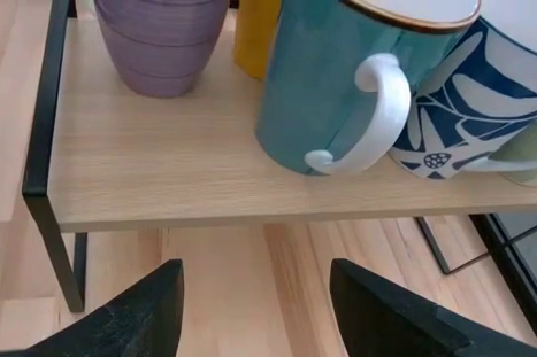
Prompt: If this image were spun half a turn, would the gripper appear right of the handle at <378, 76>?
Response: yes

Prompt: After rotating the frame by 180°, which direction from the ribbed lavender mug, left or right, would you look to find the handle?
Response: left

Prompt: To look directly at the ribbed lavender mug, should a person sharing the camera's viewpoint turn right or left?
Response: left

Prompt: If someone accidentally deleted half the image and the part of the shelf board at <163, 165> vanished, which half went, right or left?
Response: left

